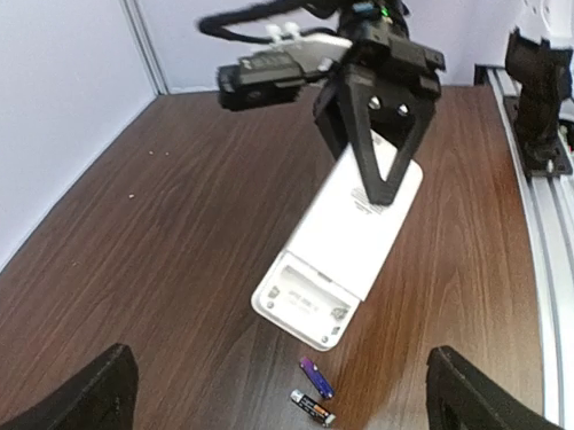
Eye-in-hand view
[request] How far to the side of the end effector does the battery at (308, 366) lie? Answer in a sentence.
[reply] My estimate is 25 millimeters to the right.
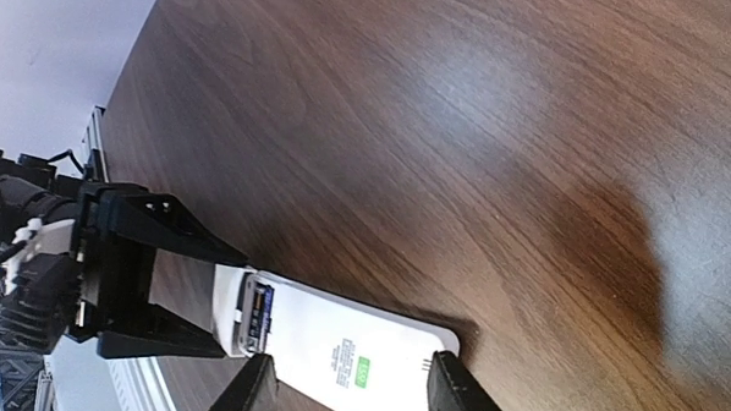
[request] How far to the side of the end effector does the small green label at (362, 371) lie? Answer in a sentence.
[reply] My estimate is 6 millimeters to the right.
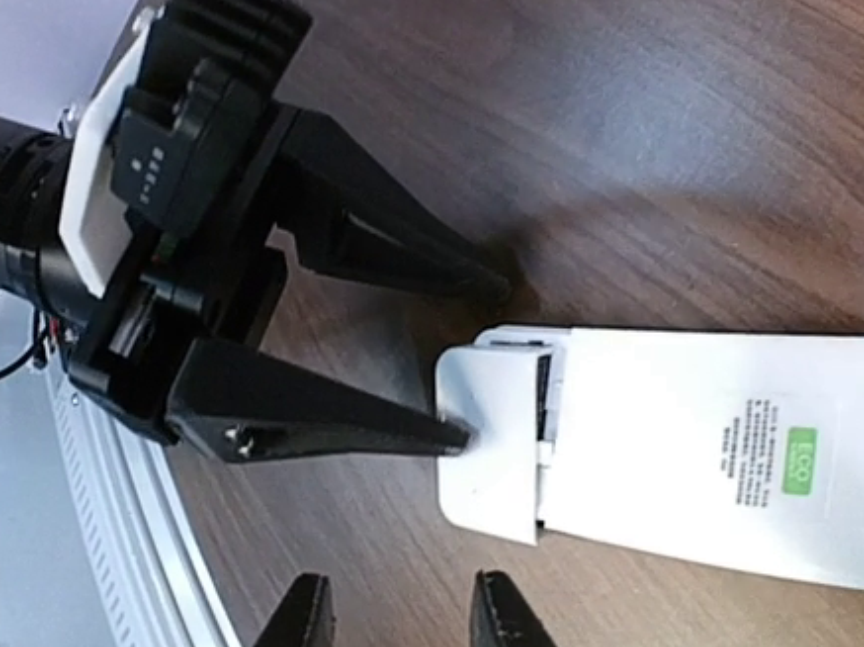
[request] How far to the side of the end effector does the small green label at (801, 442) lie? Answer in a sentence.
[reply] My estimate is 87 millimeters to the right.
